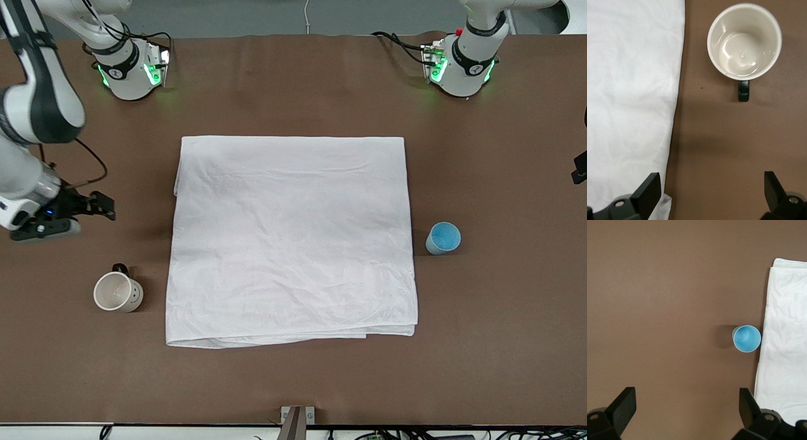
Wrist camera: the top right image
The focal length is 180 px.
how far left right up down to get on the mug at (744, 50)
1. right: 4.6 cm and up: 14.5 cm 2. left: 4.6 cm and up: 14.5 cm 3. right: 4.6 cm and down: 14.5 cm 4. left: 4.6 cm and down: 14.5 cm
1. right: 4.6 cm and up: 14.5 cm
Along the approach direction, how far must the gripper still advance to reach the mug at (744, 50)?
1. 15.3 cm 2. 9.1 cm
1. 15.3 cm
